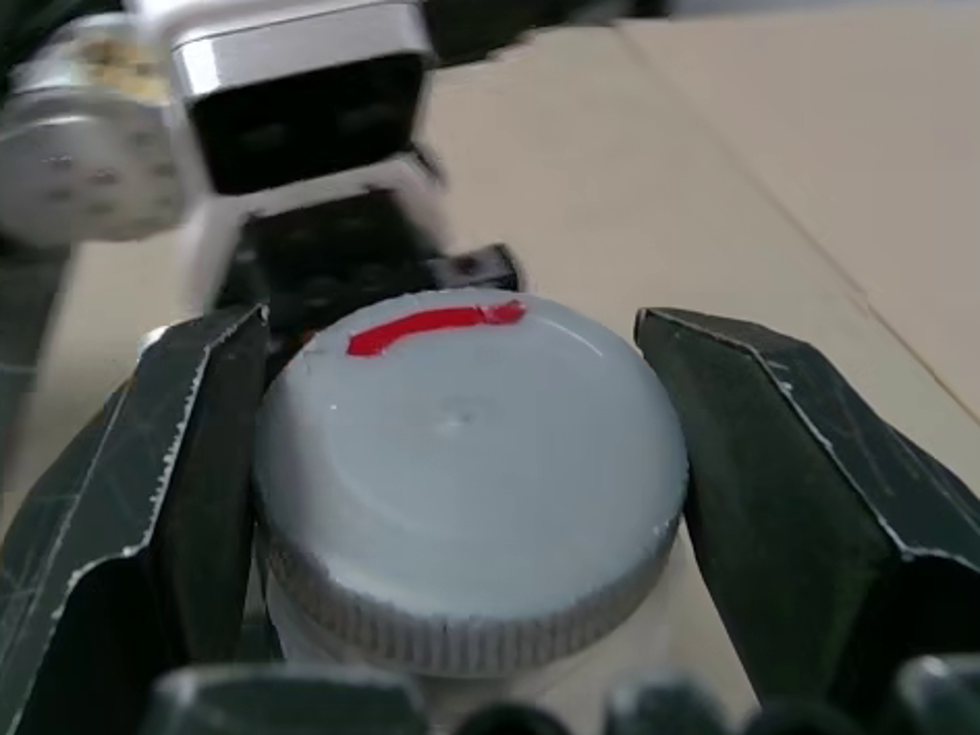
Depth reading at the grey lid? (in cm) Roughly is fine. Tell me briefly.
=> About 8 cm.
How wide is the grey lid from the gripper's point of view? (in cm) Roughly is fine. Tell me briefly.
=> Around 4 cm, I'd say.
